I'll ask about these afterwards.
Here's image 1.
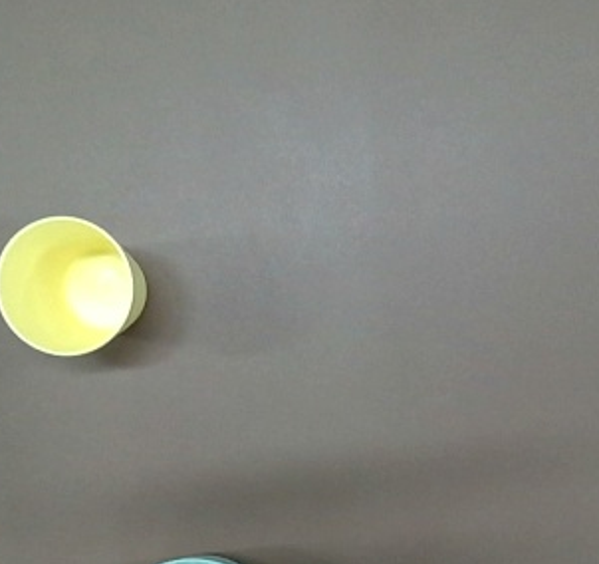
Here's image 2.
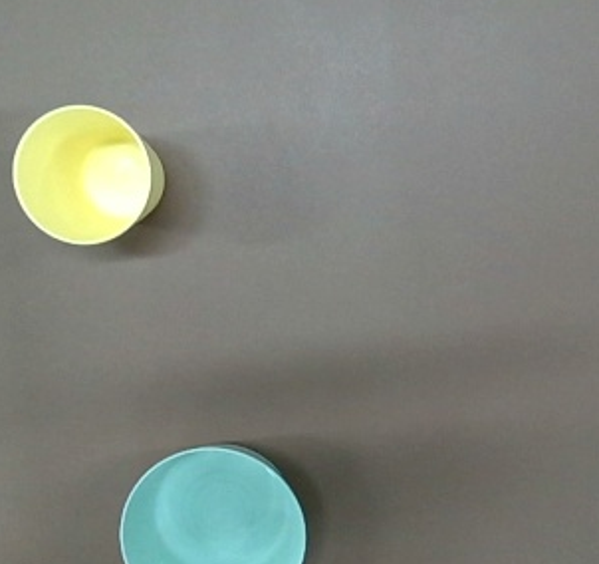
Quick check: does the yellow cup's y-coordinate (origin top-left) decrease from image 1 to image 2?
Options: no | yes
yes
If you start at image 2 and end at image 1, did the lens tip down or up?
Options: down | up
up
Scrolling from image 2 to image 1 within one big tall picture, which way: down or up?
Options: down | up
up
